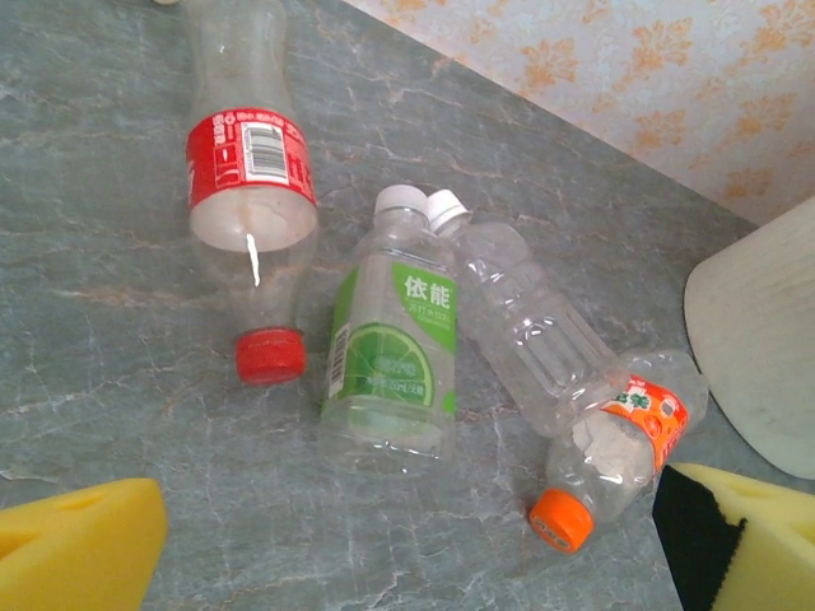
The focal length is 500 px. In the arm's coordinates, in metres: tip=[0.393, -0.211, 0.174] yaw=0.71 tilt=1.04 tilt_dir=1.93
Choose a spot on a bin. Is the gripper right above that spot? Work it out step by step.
Bin: pixel (765, 344)
Spot straight below the gripper: (229, 537)
Offset right in the image ≈ 0.366 m
Offset up in the image ≈ 0.140 m
Image right, in the arm's axes = (cos(yaw), sin(yaw)) = (cos(0.71), sin(0.71)) = (0.758, 0.652)
Image up, in the arm's axes = (-sin(yaw), cos(yaw)) = (-0.652, 0.758)
Move = offset right × image right + offset up × image up = 0.366 × (0.758, 0.652) + 0.140 × (-0.652, 0.758) = (0.186, 0.345) m
Target = tip + move = (0.393, -0.211) + (0.186, 0.345) = (0.579, 0.134) m
Distance to move = √(0.186² + 0.345²) = 0.392 m
Lined up (within 0.02 m)? 0.392 ≥ 0.02, so no
